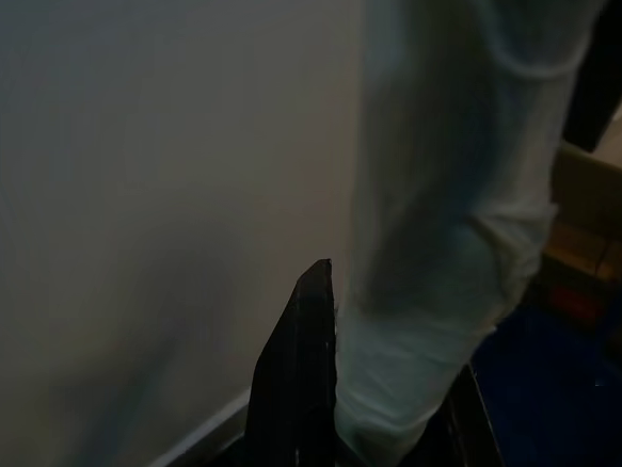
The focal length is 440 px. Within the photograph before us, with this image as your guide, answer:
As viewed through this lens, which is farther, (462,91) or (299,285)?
(299,285)

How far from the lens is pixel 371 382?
0.060 metres

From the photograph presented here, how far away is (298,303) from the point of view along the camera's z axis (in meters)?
0.080

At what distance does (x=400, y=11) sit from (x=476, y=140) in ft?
0.054

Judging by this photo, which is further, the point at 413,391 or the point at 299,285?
the point at 299,285

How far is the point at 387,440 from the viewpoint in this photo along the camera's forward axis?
2.47 inches

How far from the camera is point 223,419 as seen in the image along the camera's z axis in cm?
68.5

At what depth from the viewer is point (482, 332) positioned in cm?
5.9

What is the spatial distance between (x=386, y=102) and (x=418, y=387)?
1.49 inches

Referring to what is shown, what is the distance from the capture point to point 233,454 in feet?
2.319

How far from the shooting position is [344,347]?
6.2 cm

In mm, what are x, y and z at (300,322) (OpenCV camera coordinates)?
(-2, 16, 76)

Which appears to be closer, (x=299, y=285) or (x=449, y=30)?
(x=449, y=30)

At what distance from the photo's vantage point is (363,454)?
65mm

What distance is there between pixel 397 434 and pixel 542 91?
0.049 meters

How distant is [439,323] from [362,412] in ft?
0.056

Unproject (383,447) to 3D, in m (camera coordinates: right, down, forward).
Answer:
(0.011, 0.031, 0.063)

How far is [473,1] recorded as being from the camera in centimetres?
4.3

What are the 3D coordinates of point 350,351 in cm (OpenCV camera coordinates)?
(0.6, 1.6, 6.1)

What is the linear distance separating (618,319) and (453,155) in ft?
3.328
